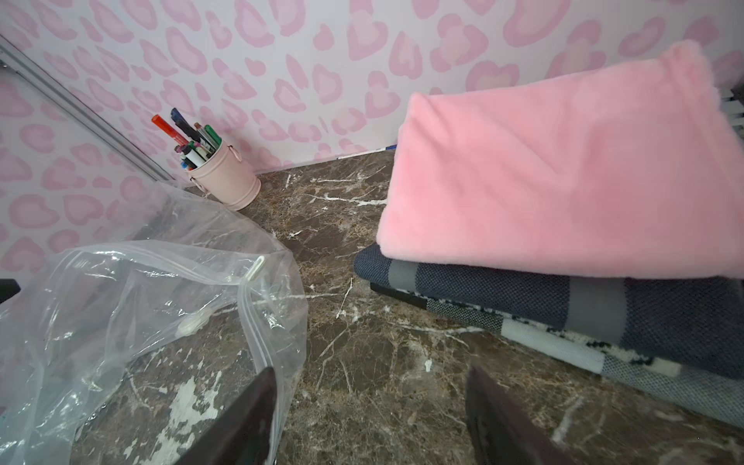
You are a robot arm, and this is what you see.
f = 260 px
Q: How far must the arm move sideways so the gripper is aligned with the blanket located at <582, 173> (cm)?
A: 16 right
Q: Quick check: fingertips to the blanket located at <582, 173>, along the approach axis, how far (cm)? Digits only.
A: 13
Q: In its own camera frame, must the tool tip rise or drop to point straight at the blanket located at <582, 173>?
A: up
